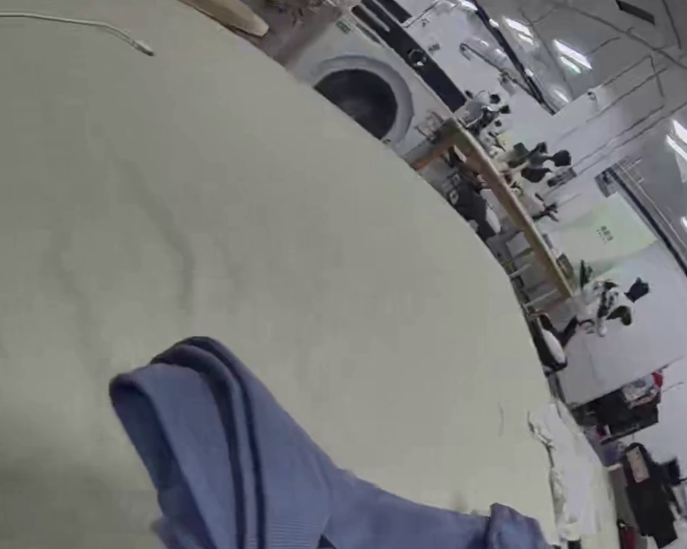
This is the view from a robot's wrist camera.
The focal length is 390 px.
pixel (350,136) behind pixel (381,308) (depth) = 35.9 cm.
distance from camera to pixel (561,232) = 519.9 cm.
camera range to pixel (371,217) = 65.3 cm.
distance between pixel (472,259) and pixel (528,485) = 63.7 cm.
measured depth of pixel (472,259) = 110.1 cm.
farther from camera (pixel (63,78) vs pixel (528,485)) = Pixel (528,485).
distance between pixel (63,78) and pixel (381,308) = 45.2 cm.
